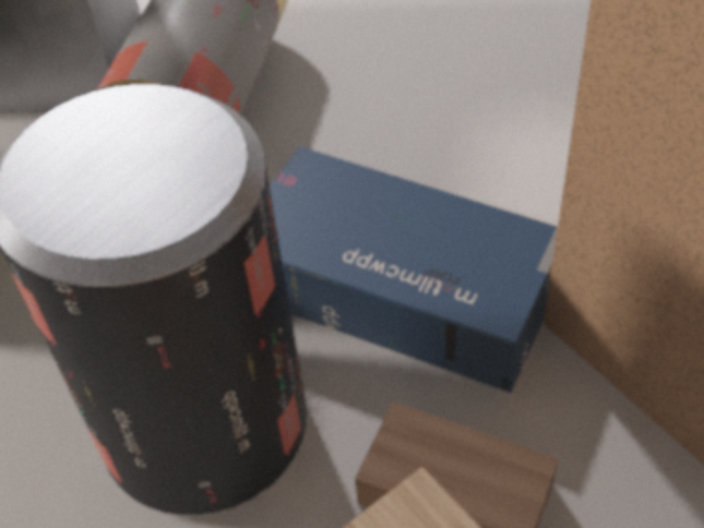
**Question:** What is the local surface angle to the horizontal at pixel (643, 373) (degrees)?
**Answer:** 90 deg

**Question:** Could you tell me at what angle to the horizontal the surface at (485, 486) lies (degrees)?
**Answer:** 0 deg

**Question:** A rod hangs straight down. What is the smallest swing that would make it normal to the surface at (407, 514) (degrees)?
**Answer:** 0 deg

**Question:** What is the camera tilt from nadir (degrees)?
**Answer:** 40 deg

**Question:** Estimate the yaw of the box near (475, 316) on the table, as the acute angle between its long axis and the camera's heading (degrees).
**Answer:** 60 deg

